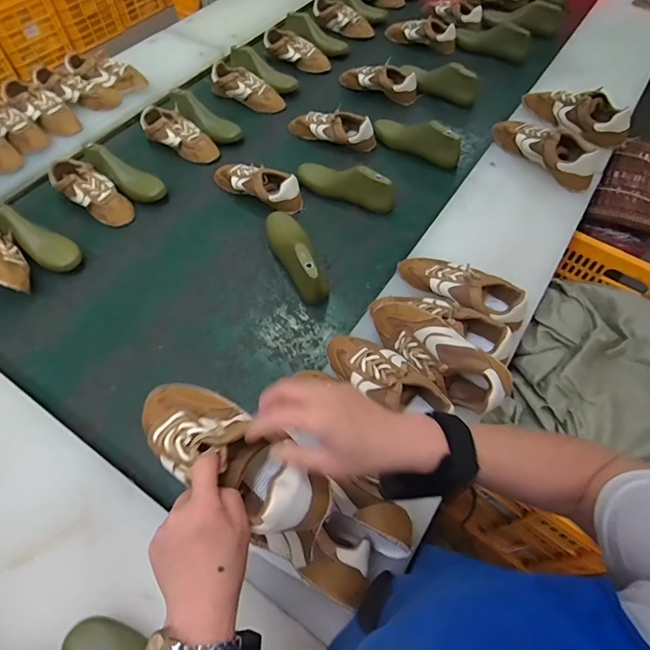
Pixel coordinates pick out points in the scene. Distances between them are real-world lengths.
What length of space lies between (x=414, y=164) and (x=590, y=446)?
32.27 inches

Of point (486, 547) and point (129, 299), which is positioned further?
point (486, 547)

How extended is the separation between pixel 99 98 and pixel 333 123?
23.73 inches

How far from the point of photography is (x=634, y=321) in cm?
89.0

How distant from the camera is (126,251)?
89.0 centimetres

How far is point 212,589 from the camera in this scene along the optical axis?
0.31 m

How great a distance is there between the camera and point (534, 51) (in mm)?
1192

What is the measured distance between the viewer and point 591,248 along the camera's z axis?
37.97 inches

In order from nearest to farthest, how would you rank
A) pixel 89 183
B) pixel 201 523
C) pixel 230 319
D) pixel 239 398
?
1. pixel 201 523
2. pixel 239 398
3. pixel 230 319
4. pixel 89 183

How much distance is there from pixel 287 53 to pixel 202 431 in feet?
4.05

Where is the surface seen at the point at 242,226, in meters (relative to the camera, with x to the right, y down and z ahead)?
(-0.176, -0.210, 0.909)

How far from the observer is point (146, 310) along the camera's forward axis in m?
0.80

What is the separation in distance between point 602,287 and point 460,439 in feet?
2.62

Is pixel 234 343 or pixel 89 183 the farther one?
pixel 89 183

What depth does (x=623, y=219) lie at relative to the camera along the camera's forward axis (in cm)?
107.0

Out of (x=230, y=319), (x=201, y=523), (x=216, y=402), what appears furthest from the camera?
(x=230, y=319)

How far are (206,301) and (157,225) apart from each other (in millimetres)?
243

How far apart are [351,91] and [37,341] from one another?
1.01 m

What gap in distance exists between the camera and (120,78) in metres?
1.12

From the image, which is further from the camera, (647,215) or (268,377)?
(647,215)

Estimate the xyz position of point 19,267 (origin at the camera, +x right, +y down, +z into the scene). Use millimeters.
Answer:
(-575, -109, 803)

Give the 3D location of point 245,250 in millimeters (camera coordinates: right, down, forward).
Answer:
(-164, -153, 873)

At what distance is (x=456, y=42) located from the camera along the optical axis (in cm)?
130.0
